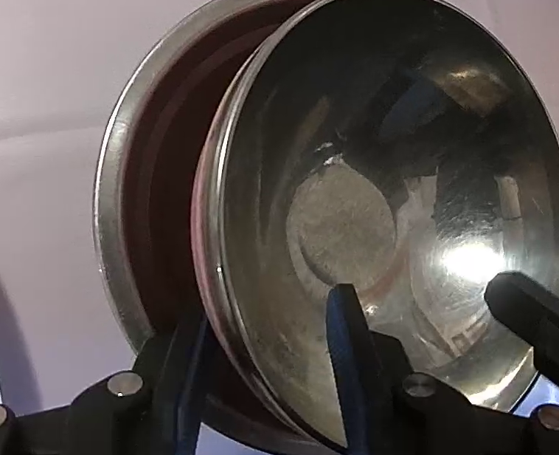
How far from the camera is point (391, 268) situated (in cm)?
15.6

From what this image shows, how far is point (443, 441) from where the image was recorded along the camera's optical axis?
0.217 feet

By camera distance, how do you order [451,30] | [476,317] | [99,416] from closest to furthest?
[99,416] < [451,30] < [476,317]

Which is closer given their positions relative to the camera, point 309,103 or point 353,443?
point 353,443

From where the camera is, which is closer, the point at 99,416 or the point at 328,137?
the point at 99,416

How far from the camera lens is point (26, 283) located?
0.487 feet

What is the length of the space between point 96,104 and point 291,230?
89 mm

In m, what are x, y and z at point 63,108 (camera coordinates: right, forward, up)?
(-0.083, 0.157, 0.044)

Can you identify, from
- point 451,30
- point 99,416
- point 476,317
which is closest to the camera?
point 99,416

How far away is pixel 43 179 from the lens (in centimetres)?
15.3

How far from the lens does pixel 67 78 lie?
0.158m

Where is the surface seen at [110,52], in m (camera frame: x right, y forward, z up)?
(-0.067, 0.163, 0.069)

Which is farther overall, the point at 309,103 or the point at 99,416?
the point at 309,103

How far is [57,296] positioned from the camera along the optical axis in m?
0.151

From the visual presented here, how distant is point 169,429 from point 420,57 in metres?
0.126

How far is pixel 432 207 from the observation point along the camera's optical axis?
6.08 inches

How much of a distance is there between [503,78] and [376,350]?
0.100m

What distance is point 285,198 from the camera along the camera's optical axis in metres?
0.147

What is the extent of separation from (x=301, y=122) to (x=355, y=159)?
26 mm

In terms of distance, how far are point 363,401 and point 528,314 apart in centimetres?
5.8

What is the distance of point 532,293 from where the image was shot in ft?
0.349

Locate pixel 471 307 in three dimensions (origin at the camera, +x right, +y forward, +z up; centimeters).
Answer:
(6.7, 14.8, -2.9)

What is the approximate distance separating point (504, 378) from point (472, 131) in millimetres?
83
